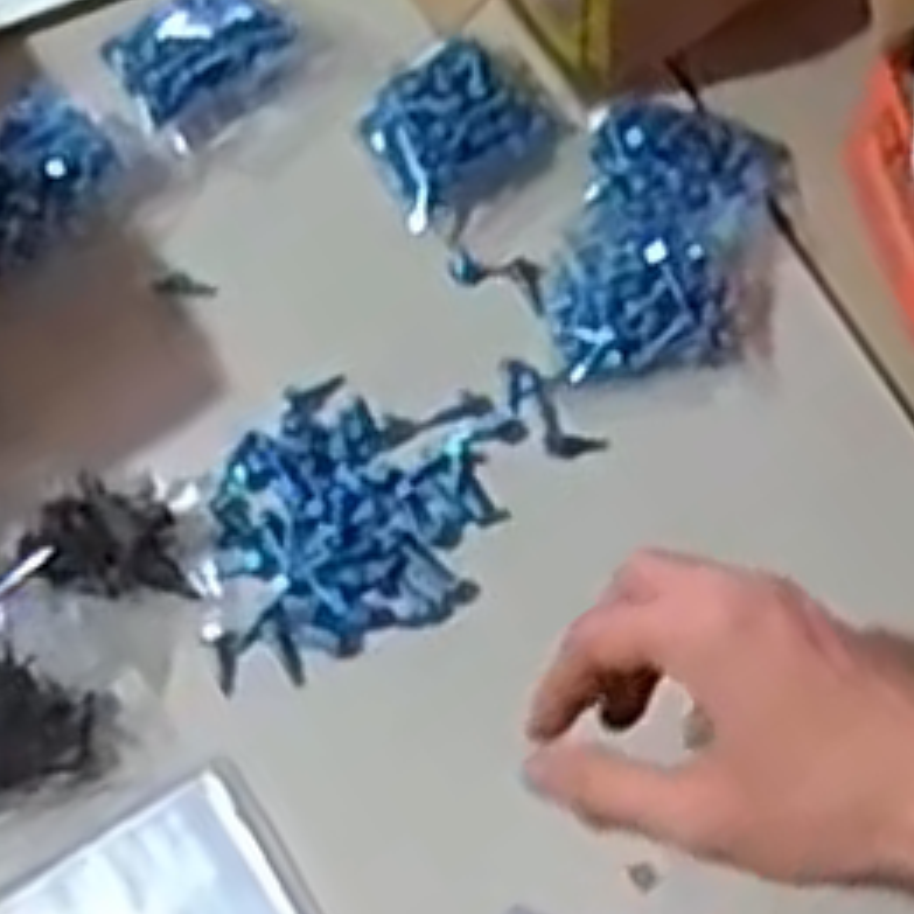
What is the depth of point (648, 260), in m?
0.734
